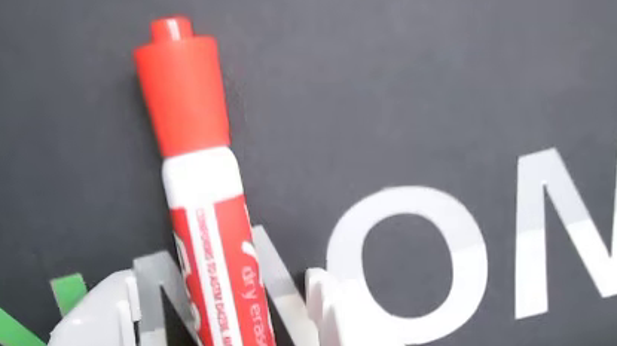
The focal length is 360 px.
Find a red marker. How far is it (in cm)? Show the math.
Location: (179, 69)
Edge pixels: (188, 289), (259, 275)
Apparent size = sqrt((259 - 188)^2 + (289 - 275)^2) = 72 px
True size: about 1.7 cm
Depth = focal length * true size / apparent size = 360 * 1.7 / 72 = 8.5 cm
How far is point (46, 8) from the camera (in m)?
0.094
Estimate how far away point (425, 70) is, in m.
0.095
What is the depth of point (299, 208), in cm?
9.8
